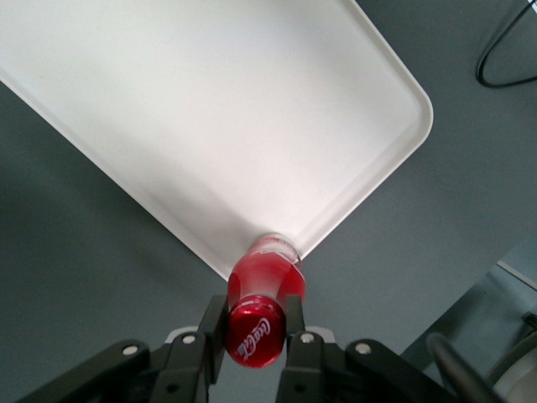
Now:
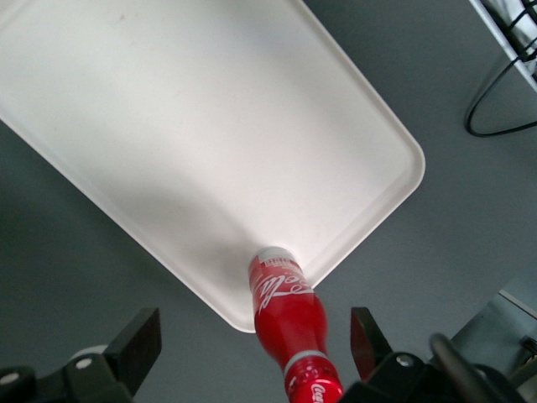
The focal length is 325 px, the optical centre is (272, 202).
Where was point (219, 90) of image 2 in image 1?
[214, 35]
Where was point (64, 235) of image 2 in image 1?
[55, 191]
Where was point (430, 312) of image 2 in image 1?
[436, 273]
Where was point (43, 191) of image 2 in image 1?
[31, 144]
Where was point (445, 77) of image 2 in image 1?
[456, 21]
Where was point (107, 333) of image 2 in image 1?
[104, 293]
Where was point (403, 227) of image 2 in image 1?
[409, 183]
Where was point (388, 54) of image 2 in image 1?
out of view
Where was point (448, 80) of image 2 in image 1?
[459, 24]
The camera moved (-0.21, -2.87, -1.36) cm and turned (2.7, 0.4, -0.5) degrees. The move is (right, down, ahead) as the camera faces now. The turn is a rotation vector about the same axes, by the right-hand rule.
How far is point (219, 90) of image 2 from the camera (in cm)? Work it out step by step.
Match in image 1: (214, 35)
Lens distortion: small
With the camera's turn undone = (214, 35) rotated by (-2.7, -0.4, 0.5) degrees = (214, 53)
Disparity in y = 53 - 90 = -37 px
Pixels from centre = 53 - 202 = -149 px
Depth = (focal length × move down - pixels from centre × move ahead) / disparity = (325 × (-2.87) - (-149) × (-1.36)) / (-37) = (-932.75 - 202.64) / (-37) = -1135.39 / (-37) = 30.7 cm
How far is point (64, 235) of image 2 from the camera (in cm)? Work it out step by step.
Match in image 1: (55, 191)
Lens distortion: small
With the camera's turn undone = (55, 191) rotated by (-2.7, -0.4, 0.5) degrees = (52, 204)
Disparity in y = 204 - 235 = -31 px
Pixels from centre = 204 - 202 = 2 px
Depth = (focal length × move down - pixels from centre × move ahead) / disparity = (325 × (-2.87) - 2 × (-1.36)) / (-31) = (-932.75 - (-2.72)) / (-31) = -930.03 / (-31) = 30.0 cm
